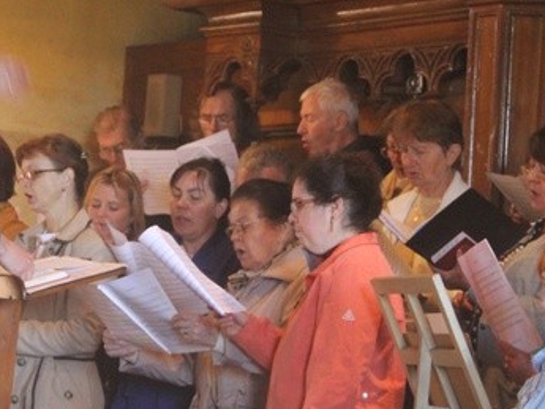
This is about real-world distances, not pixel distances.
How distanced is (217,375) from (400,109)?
1.38 m

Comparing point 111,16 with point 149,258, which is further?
point 111,16

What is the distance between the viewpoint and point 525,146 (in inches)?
276

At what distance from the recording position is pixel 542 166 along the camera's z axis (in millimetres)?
5485

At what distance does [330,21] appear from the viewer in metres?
8.23

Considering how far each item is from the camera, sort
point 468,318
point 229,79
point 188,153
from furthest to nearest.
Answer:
1. point 229,79
2. point 188,153
3. point 468,318

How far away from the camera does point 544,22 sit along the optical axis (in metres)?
7.09

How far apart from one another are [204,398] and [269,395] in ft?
1.97

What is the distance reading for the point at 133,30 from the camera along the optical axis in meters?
9.73

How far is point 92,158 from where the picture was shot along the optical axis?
374 inches

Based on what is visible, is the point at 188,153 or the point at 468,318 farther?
the point at 188,153

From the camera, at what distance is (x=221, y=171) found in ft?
20.8

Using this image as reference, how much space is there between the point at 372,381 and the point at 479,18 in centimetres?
269

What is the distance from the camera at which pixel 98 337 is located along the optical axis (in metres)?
5.96

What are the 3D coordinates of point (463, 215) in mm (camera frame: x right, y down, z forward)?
(578, 33, 5594)

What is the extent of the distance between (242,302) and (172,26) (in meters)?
4.39

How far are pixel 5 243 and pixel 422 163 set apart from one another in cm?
190

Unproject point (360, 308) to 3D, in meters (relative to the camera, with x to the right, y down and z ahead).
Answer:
(0.23, 0.27, 4.87)

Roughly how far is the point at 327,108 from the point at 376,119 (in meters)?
1.06

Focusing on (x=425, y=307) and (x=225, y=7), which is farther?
(x=225, y=7)

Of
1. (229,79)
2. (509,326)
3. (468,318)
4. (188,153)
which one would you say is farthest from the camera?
(229,79)

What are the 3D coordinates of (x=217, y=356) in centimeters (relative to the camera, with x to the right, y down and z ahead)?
(-16, 44, 536)

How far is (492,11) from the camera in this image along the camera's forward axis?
7.17 metres
